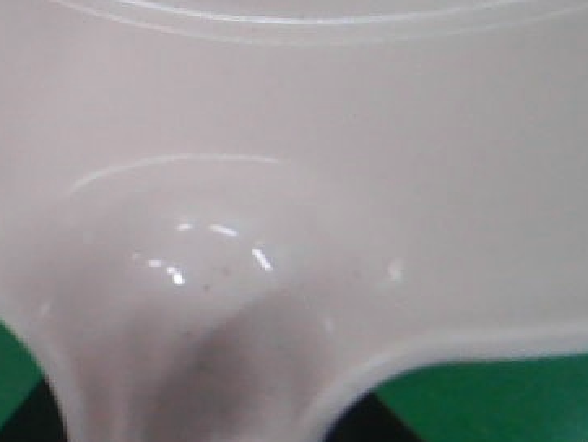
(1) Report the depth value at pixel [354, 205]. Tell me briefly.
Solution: That's 10.9 centimeters.
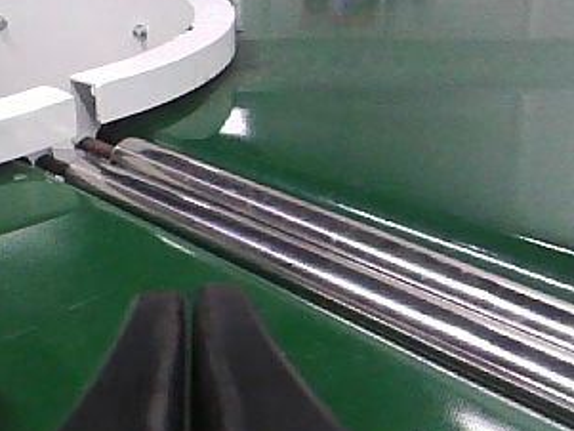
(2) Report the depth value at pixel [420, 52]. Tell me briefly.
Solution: That's 89.0 centimeters.
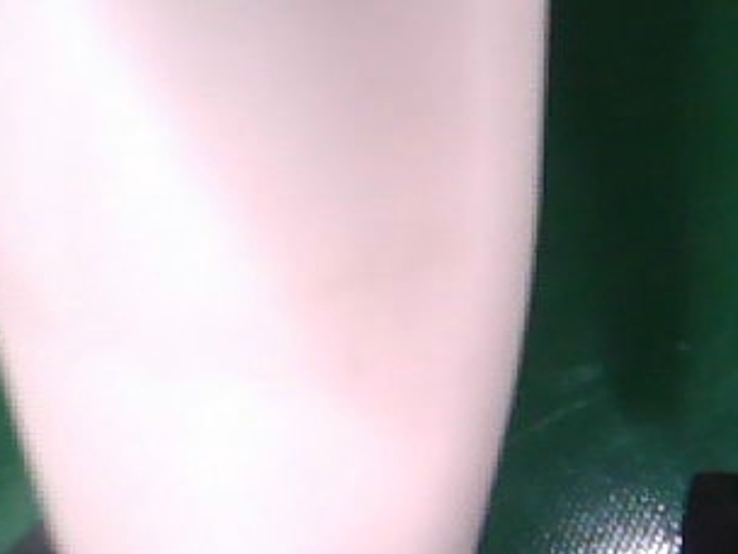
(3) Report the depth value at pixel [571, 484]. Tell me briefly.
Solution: That's 14.6 centimeters.
